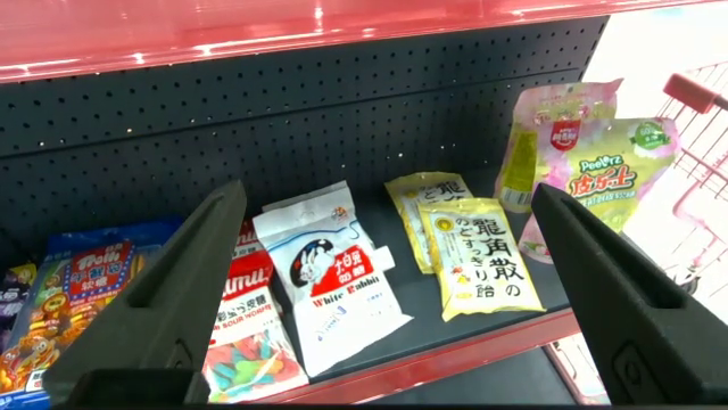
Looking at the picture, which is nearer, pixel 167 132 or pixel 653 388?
pixel 653 388

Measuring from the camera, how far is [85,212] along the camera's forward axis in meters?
0.514

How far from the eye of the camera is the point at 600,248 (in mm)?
96

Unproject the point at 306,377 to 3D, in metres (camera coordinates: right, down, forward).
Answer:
(-0.064, 0.189, 0.421)

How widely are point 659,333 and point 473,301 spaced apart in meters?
0.415

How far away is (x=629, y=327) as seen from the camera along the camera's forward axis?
0.265ft

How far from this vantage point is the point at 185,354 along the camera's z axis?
3.28 inches

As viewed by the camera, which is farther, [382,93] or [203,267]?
[382,93]

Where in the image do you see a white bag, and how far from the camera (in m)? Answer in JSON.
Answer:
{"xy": [330, 273], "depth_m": 0.470}

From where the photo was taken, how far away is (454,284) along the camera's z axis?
1.575 ft

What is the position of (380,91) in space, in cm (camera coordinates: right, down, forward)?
(2.5, -17.1, 53.4)

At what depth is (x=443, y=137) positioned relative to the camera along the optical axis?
614mm

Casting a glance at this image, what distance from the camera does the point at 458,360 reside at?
460 millimetres

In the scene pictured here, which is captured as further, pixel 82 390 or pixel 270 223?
pixel 270 223

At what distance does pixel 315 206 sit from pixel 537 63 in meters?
0.412

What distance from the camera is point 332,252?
1.596 feet

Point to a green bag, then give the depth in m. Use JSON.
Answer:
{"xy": [597, 171], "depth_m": 0.451}

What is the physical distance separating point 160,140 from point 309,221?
0.221 meters

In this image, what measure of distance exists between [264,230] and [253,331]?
0.134 meters
